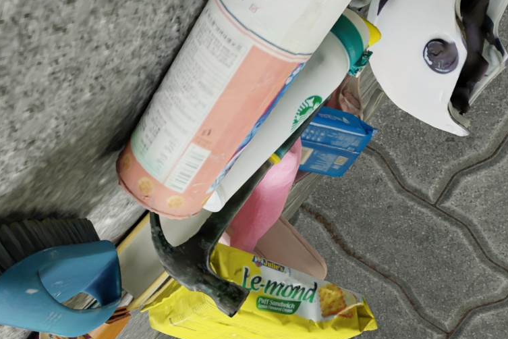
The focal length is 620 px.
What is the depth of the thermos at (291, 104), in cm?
54.4
